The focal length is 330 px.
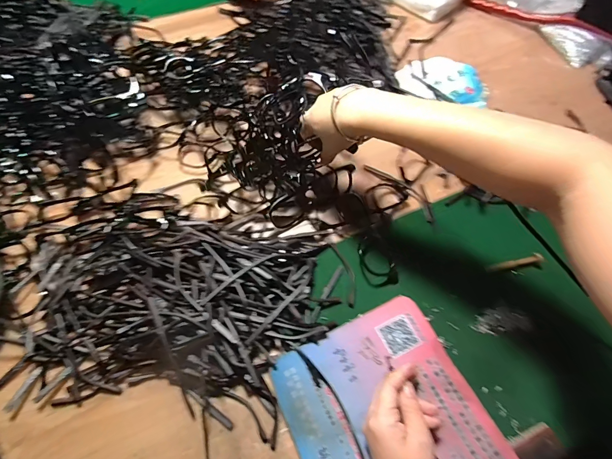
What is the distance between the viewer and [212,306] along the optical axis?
0.386 metres

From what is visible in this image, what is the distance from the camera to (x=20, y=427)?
356 millimetres

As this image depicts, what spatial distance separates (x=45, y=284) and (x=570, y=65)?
0.942 m

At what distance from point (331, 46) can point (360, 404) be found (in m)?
0.576

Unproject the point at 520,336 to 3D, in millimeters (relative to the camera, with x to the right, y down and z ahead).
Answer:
(257, 128, 400)

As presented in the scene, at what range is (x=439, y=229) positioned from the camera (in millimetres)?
465

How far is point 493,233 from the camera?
1.599 ft

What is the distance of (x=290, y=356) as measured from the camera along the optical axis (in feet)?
1.229

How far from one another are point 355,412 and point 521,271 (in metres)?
0.280

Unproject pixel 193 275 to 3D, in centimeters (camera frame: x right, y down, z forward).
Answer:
(-13.7, 5.6, 40.4)

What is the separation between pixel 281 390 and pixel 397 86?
0.502 m

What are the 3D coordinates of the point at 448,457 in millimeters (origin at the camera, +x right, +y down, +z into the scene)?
(146, 234, 342)

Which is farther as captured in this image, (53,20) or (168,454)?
(53,20)

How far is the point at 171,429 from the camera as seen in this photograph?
354 mm

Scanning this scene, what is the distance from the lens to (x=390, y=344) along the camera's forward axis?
1.288 ft

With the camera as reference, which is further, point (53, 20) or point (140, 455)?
point (53, 20)

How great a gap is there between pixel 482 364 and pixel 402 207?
8.70 inches

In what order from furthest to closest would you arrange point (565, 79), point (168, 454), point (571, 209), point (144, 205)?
point (565, 79)
point (144, 205)
point (168, 454)
point (571, 209)

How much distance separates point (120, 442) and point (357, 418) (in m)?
0.251

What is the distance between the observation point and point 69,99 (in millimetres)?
481

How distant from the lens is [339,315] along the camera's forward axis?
41.1 cm

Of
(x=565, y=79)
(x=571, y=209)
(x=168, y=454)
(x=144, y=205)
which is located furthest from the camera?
(x=565, y=79)
